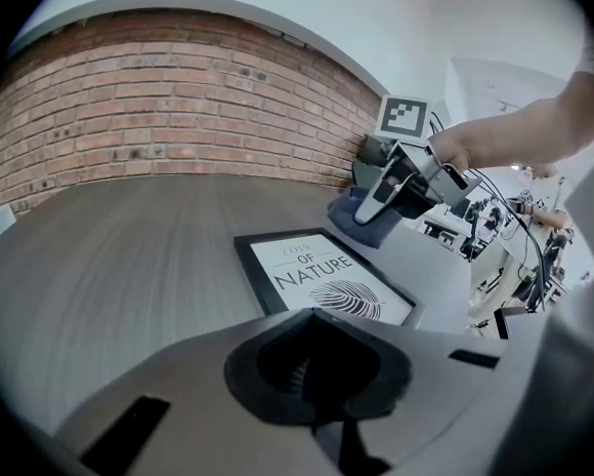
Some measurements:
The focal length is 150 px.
Depth-wise, pixel (390,111) or pixel (251,186): which comes first? pixel (390,111)
What's the spatial distance between pixel (208,165) and pixel (424,285), in cm? Leave out the unit. 75.9
Depth reading at pixel (208,165), in cm? Leave out the unit. 55.5
Not the pixel distance, the real one: how far is pixel (191,131) from pixel (180,328), in cm? Leave out the unit. 66.9
What's the straight distance from pixel (390,111) over to pixel (251,186), in cm? Leave out the unit. 46.3
which is deeper pixel (198,333) or pixel (191,131) pixel (191,131)
